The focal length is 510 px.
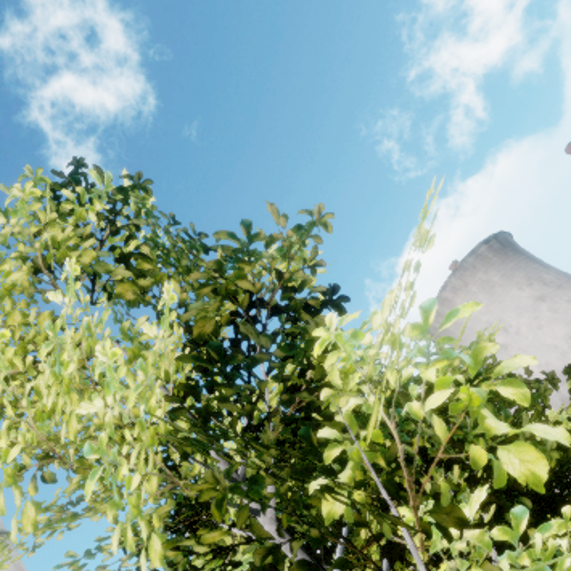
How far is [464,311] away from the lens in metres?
2.39

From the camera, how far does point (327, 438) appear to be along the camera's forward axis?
2.88 metres

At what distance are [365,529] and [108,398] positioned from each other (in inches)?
94.3

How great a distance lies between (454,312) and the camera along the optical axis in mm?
2419

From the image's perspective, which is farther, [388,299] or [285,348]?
[285,348]

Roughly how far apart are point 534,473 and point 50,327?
2.60m

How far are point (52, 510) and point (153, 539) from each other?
87 centimetres

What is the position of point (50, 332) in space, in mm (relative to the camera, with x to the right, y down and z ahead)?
(-1401, 290, 2945)

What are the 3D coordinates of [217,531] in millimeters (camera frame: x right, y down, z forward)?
(-479, 1731, 3330)

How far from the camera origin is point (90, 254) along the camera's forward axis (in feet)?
17.1

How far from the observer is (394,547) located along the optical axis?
3.95 meters

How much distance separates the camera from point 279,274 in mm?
4177

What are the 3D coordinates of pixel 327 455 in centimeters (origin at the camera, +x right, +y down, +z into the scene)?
(21, 90, 260)

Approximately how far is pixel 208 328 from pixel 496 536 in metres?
2.33

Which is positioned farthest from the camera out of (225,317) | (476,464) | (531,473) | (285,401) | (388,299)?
(225,317)

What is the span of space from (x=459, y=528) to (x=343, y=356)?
182 centimetres

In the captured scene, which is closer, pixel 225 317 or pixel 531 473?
pixel 531 473

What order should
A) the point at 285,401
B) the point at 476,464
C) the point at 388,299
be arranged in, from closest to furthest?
the point at 476,464 → the point at 388,299 → the point at 285,401

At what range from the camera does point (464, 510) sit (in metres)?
3.06

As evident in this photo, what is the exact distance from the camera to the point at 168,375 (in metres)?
4.00

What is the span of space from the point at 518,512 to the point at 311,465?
249 cm

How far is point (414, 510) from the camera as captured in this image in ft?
7.30

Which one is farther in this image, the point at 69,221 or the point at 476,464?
the point at 69,221
